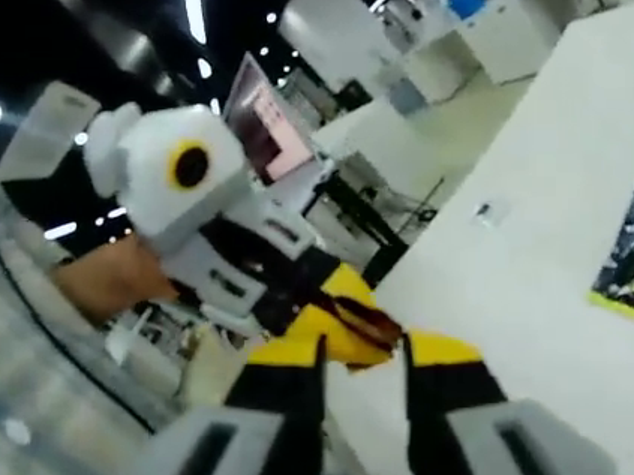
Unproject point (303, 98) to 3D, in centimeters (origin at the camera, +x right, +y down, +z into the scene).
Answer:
(-27.6, -231.3, 489.8)

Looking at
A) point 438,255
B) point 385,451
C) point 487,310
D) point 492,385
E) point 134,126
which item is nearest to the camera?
point 492,385

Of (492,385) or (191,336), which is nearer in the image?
(492,385)

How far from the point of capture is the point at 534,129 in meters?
0.44

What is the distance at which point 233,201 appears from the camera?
0.19 m

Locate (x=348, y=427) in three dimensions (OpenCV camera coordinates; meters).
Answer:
(0.029, 0.241, 0.341)

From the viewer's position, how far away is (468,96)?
8.907ft

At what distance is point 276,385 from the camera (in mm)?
82

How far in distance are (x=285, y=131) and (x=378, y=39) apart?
13.830 ft

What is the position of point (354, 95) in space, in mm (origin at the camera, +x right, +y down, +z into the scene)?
(505, -2046, 4173)

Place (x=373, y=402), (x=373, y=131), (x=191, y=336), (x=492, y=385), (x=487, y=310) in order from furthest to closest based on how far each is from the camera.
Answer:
(x=191, y=336) → (x=373, y=131) → (x=373, y=402) → (x=487, y=310) → (x=492, y=385)

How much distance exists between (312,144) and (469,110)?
257.8 cm

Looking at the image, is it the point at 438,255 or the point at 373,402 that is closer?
the point at 373,402

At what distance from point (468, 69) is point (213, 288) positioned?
3.81m

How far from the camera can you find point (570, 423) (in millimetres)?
154

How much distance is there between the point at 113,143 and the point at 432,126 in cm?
320.1

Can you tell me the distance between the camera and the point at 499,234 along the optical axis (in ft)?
1.21

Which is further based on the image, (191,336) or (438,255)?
(191,336)

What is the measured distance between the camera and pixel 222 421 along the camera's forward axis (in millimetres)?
62

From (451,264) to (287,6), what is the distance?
460.2 cm

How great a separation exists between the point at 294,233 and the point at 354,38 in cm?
451.3

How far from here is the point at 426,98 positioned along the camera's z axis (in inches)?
129.72

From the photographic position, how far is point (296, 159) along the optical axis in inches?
22.75
